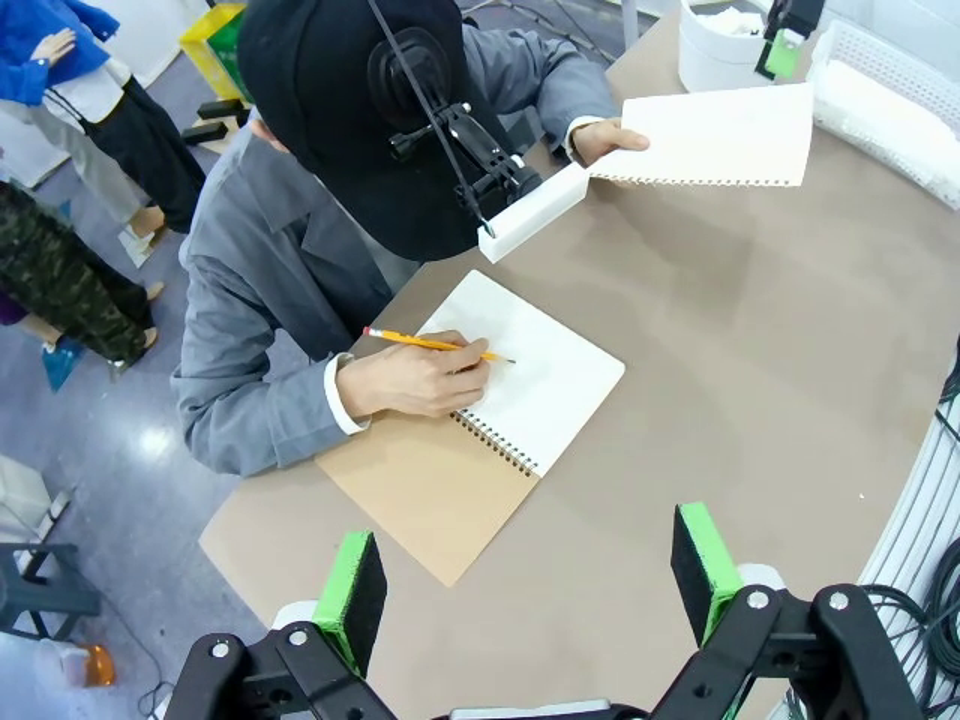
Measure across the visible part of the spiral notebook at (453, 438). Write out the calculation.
Physical span ≈ 28.0 cm
Edges: (383, 526), (550, 318)
Span in pixels = sqrt((550 - 383)^2 + (526 - 318)^2) = 267 px
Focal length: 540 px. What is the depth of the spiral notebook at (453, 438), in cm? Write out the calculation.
Distance from the camera = focal length * physical span / span in pixels = 540 * 28.0 / 267 = 56.6 cm
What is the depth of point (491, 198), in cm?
43.3
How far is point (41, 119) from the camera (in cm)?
125.3
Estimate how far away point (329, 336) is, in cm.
69.3
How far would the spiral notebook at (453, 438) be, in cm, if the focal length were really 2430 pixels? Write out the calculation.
Distance from the camera = focal length * physical span / span in pixels = 2430 * 28.0 / 267 = 254.8 cm
